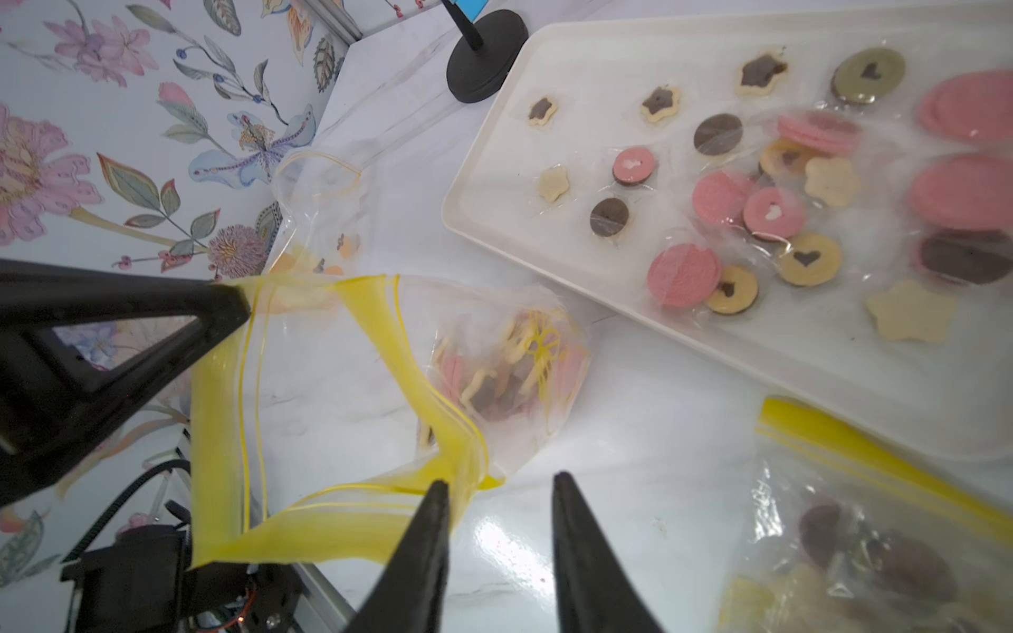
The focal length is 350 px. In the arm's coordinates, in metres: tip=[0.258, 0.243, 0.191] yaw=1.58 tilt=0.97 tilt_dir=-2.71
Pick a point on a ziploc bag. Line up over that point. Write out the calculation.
Ziploc bag: at (346, 405)
Going straight down, the gripper lands at: (634, 480)
Error right in the picture ≈ -0.306 m
Error up in the picture ≈ 0.063 m
Picture right, in the arm's axes = (cos(yaw), sin(yaw)) = (cos(1.58), sin(1.58)) = (-0.009, 1.000)
Picture up, in the arm's axes = (-sin(yaw), cos(yaw)) = (-1.000, -0.009)
Move = error right * picture right + error up * picture up = -0.306 * (-0.009, 1.000) + 0.063 * (-1.000, -0.009) = (-0.060, -0.307) m
Target = tip + move = (0.258, 0.243) + (-0.060, -0.307) = (0.198, -0.064) m
Length of the move = sqrt((-0.060)^2 + (-0.307)^2) = 0.313 m
Lined up before the move (within 0.02 m)? 0.313 >= 0.02, so no
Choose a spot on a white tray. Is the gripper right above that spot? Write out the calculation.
White tray: at (842, 359)
Going straight down, the gripper lands at: (634, 480)
Error right in the picture ≈ 0.119 m
Error up in the picture ≈ 0.060 m
Picture right, in the arm's axes = (cos(yaw), sin(yaw)) = (cos(1.58), sin(1.58)) = (-0.009, 1.000)
Picture up, in the arm's axes = (-sin(yaw), cos(yaw)) = (-1.000, -0.009)
Move = error right * picture right + error up * picture up = 0.119 * (-0.009, 1.000) + 0.060 * (-1.000, -0.009) = (-0.061, 0.118) m
Target = tip + move = (0.258, 0.243) + (-0.061, 0.118) = (0.197, 0.361) m
Length of the move = sqrt((-0.061)^2 + 0.118^2) = 0.133 m
Lined up (within 0.02 m)? 0.133 >= 0.02, so no
